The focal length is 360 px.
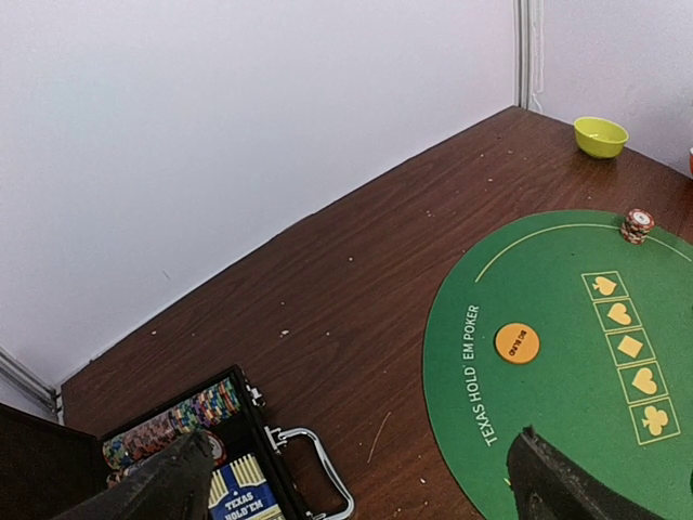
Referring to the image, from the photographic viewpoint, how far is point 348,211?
22.83 inches

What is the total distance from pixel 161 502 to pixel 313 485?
276mm

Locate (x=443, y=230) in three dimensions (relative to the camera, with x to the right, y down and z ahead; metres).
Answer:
(0.123, -0.056, 0.507)

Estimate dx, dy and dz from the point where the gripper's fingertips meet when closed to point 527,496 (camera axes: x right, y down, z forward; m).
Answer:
(0.046, 0.009, -0.015)

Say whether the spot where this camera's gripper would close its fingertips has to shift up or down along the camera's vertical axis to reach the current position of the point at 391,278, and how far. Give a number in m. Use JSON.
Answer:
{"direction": "up", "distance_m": 0.040}

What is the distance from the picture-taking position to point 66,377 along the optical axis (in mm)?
452

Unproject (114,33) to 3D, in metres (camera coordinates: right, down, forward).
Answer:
(-0.281, -0.273, 0.296)

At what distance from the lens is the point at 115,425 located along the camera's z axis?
0.37 metres

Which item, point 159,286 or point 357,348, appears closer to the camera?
point 357,348

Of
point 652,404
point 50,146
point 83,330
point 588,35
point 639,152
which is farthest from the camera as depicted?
point 639,152

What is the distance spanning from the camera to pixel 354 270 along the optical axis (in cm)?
48.6

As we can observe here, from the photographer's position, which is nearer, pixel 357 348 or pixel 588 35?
pixel 357 348

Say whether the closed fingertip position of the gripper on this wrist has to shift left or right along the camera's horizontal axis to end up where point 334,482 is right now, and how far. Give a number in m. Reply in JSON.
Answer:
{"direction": "left", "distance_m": 0.021}

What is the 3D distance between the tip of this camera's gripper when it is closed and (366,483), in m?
0.24

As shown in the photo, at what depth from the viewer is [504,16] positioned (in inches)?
24.76

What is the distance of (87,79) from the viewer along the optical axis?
0.30m

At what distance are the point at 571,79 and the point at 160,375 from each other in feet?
3.19

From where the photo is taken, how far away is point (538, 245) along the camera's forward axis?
0.45m

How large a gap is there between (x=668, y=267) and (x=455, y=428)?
1.229 ft

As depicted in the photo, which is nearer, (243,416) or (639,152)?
(243,416)

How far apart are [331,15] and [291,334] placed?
45.1 cm

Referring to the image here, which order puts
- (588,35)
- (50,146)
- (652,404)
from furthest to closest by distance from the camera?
(588,35), (50,146), (652,404)

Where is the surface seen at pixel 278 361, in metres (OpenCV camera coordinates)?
(-0.090, 0.106, 0.406)

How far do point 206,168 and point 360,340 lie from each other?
0.31 m

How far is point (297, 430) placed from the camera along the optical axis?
0.33 m

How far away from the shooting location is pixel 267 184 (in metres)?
0.53

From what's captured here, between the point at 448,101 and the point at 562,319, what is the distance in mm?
495
